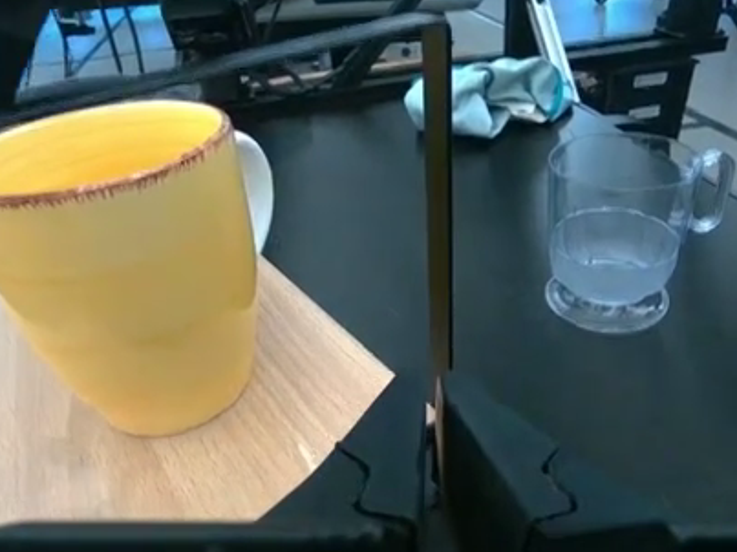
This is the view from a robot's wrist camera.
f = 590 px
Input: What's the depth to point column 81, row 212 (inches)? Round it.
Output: 6in
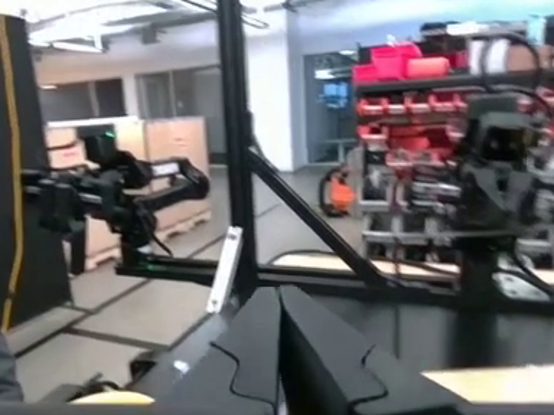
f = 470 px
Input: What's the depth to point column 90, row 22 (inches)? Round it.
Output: 176in
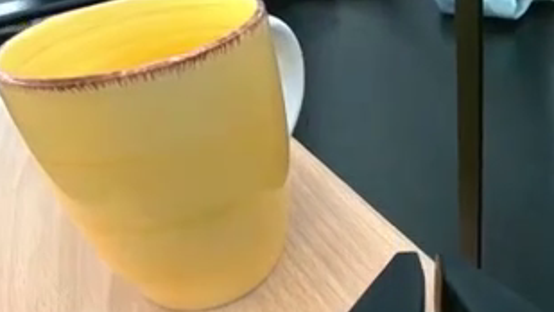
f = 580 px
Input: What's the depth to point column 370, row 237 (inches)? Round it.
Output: 10in
